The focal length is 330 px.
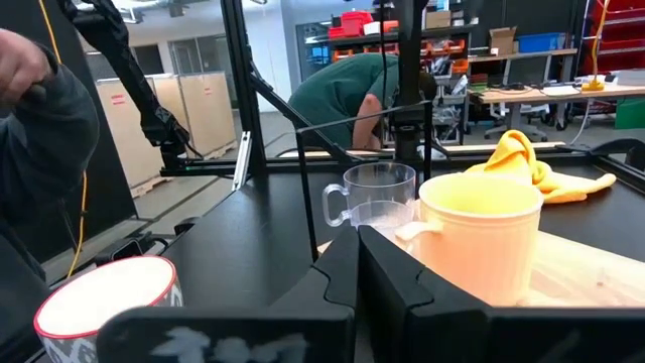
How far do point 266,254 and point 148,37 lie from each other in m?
5.04

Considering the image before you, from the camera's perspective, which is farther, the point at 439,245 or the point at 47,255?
the point at 47,255

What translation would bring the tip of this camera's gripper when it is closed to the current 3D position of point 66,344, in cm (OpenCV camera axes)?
(-15.8, 7.4, 7.5)

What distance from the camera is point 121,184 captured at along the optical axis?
8.282 feet

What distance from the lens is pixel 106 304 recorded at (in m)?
0.21

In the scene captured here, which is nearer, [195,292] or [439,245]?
[439,245]

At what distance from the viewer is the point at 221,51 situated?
4575 mm

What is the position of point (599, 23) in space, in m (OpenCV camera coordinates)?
(3.015, -1.739, 3.531)

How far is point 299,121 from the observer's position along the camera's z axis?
73.9 centimetres

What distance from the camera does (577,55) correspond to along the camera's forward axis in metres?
3.61

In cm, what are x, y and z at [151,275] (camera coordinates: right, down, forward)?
(-12.6, 6.8, 23.7)

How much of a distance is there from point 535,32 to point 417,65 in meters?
4.11

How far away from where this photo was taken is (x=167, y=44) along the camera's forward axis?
4.49m

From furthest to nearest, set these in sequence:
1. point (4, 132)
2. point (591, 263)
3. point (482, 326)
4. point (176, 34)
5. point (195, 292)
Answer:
point (176, 34)
point (4, 132)
point (195, 292)
point (591, 263)
point (482, 326)

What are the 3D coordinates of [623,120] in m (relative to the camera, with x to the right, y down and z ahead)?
(3.272, -0.679, 3.520)

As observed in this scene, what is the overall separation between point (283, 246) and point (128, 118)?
3002 mm

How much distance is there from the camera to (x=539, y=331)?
34 millimetres

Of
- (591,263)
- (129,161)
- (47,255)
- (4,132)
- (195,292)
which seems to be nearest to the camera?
(591,263)

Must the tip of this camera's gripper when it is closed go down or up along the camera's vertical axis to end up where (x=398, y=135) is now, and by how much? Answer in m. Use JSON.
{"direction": "up", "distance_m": 0.122}

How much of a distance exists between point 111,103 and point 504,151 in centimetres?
305.8

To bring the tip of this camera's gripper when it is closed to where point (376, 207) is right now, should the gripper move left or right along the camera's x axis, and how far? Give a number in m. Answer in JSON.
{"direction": "right", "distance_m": 0.038}

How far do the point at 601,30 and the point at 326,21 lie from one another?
321.6cm

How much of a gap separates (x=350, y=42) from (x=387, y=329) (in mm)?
2294

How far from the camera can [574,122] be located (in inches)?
150.19

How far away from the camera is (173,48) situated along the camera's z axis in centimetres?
450.1

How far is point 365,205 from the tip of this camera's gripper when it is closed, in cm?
19.5

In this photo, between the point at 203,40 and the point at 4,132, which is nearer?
the point at 4,132
